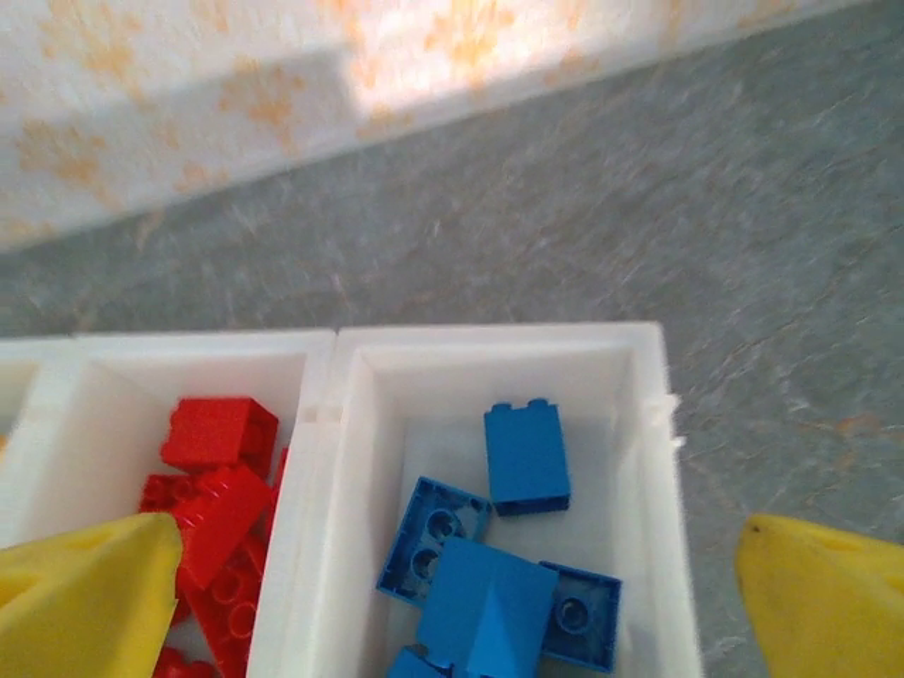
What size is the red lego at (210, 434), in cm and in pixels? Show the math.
Actual span ≈ 4.7 cm
Edges: (170, 431), (274, 439)
Apparent span = √((274 − 170)² + (439 − 431)²) = 104 px
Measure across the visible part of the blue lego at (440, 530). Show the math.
Actual span ≈ 4.8 cm
Edges: (412, 604), (457, 489)
Apparent span = √((457 − 412)² + (604 − 489)²) = 123 px
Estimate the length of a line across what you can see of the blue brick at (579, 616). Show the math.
Actual span ≈ 2.4 cm
Edges: (550, 614), (616, 620)
Apparent span = √((616 − 550)² + (620 − 614)²) = 66 px
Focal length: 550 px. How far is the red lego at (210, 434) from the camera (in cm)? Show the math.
Distance from the camera = focal length × actual span / apparent span = 550 × 4.7 / 104 = 24.9 cm
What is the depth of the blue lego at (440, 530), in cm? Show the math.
Distance from the camera = focal length × actual span / apparent span = 550 × 4.8 / 123 = 21.5 cm
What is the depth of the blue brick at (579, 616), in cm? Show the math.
Distance from the camera = focal length × actual span / apparent span = 550 × 2.4 / 66 = 20.0 cm
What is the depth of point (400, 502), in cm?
25.7
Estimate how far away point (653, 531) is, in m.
0.167
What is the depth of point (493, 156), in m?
0.354
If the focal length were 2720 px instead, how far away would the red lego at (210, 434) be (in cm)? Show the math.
Distance from the camera = focal length × actual span / apparent span = 2720 × 4.7 / 104 = 122.9 cm
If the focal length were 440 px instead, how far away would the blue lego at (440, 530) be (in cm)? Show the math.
Distance from the camera = focal length × actual span / apparent span = 440 × 4.8 / 123 = 17.2 cm
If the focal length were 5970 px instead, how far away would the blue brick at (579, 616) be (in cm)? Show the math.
Distance from the camera = focal length × actual span / apparent span = 5970 × 2.4 / 66 = 217.1 cm
